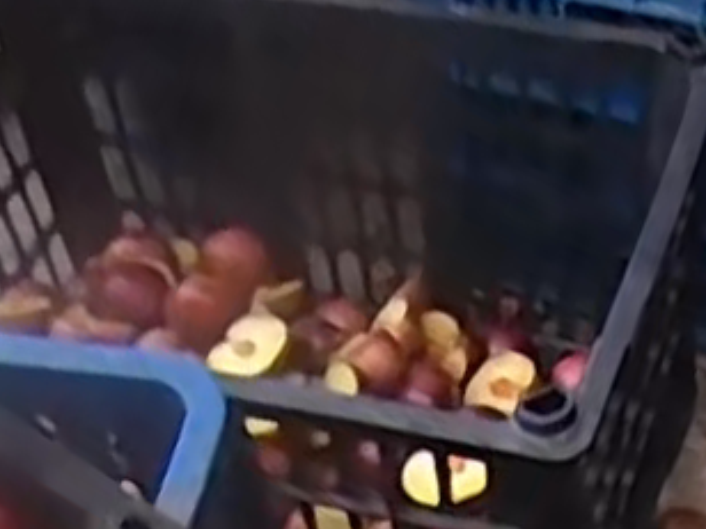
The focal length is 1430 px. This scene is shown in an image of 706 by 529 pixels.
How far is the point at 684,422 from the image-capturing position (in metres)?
0.991

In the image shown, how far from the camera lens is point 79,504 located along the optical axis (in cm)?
49.3

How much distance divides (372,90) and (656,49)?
18.6 cm

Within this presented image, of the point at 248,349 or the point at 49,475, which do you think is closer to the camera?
the point at 49,475

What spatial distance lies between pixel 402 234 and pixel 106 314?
0.206 meters

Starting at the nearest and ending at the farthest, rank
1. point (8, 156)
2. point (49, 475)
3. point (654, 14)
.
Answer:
point (49, 475), point (654, 14), point (8, 156)

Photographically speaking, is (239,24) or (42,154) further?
(42,154)

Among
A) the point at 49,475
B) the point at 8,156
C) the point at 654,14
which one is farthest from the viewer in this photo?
the point at 8,156

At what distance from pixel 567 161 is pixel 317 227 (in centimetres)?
19.4

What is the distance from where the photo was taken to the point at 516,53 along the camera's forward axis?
2.959 feet

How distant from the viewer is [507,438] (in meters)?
0.609

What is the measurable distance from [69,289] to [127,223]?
6.7cm

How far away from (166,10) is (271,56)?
0.236 ft

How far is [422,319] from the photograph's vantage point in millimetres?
966

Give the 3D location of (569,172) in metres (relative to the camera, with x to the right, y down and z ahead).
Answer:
(0.143, -0.061, 0.939)

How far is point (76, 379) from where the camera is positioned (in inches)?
24.92

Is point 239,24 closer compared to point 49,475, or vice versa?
point 49,475

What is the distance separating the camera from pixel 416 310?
0.964m

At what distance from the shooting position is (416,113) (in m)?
0.920

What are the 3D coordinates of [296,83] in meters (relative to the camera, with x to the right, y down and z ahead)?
(-0.035, -0.116, 0.937)

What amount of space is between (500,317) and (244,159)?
22.1 centimetres

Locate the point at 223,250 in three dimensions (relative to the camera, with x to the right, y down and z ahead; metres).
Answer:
(-0.092, -0.009, 1.053)

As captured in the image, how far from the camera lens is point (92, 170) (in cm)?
105.3
